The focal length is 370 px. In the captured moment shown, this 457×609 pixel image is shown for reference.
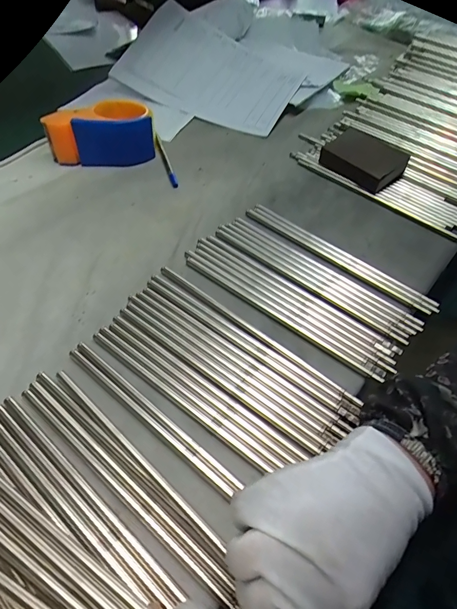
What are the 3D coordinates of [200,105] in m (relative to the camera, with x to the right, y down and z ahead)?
(-0.048, -0.332, 0.612)

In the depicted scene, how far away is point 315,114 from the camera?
0.618 m

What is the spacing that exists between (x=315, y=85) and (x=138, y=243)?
0.474m

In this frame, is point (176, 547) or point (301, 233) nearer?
point (176, 547)

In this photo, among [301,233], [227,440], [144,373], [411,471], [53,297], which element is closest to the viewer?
[411,471]

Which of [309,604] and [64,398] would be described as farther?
[64,398]

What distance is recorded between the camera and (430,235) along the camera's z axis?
0.456 metres

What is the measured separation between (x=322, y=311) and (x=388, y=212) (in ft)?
0.665

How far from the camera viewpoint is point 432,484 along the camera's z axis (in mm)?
219

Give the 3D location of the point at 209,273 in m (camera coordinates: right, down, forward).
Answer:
(-0.020, -0.033, 0.394)

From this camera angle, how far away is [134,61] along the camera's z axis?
2.059ft

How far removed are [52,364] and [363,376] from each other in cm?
27.4

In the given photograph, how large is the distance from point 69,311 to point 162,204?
18.9cm

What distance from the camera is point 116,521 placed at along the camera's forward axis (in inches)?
9.77

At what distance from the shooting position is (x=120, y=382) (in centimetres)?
31.0

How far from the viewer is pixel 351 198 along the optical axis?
495 mm

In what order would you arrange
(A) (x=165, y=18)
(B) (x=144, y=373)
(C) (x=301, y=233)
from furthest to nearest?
(A) (x=165, y=18)
(C) (x=301, y=233)
(B) (x=144, y=373)

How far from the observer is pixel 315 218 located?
0.455m

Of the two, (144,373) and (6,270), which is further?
(6,270)

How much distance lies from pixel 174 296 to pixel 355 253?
21.1cm

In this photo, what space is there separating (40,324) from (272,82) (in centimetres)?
58.1

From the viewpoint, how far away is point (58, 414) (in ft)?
0.957

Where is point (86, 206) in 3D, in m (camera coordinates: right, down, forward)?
(-0.179, -0.123, 0.462)
